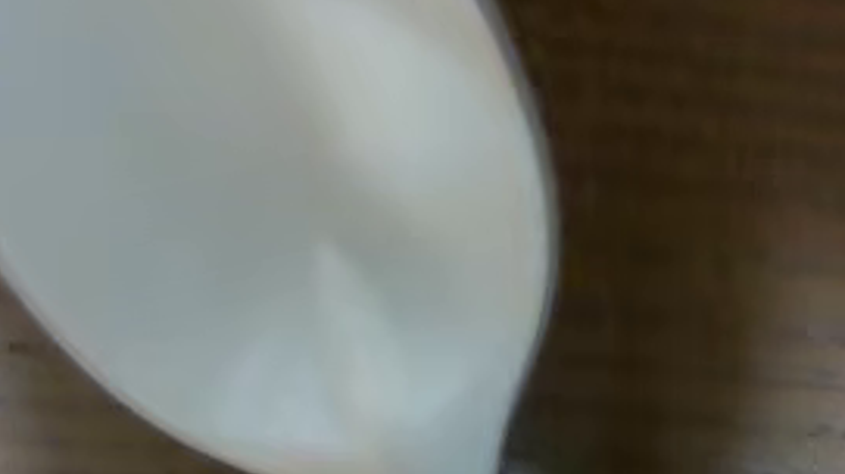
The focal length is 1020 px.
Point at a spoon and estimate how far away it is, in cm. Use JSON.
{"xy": [207, 79], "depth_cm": 7.0}
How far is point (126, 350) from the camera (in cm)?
7.9
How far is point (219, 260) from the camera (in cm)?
7.6
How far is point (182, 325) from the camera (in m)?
0.08
